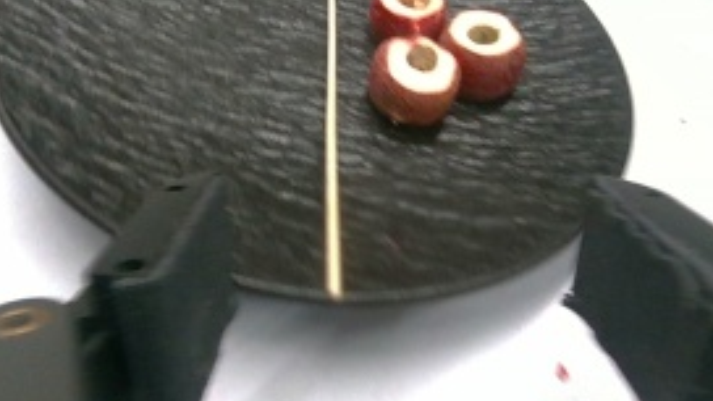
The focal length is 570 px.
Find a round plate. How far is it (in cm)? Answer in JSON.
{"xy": [155, 51], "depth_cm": 18.2}
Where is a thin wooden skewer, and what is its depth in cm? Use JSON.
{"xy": [334, 245], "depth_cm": 15.2}
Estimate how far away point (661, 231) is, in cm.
8.8
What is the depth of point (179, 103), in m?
0.173
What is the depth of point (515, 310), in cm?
17.2
